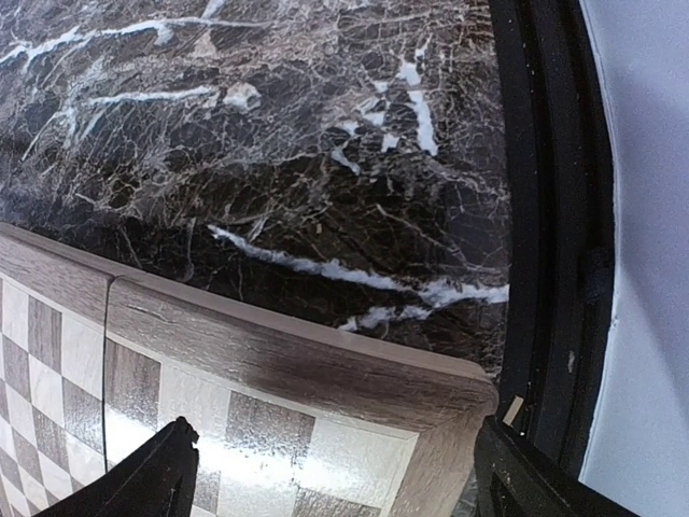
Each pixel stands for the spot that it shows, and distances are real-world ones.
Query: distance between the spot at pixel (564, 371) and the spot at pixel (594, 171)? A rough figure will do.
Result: 94mm.
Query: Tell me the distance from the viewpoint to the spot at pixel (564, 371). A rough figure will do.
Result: 139mm.
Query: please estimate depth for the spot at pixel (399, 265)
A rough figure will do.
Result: 129mm.
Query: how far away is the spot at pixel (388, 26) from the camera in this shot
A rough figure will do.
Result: 127mm.
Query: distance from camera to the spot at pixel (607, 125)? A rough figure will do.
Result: 144mm.
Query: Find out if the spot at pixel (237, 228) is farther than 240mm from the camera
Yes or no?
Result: No.
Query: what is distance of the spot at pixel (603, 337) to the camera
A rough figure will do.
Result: 148mm.
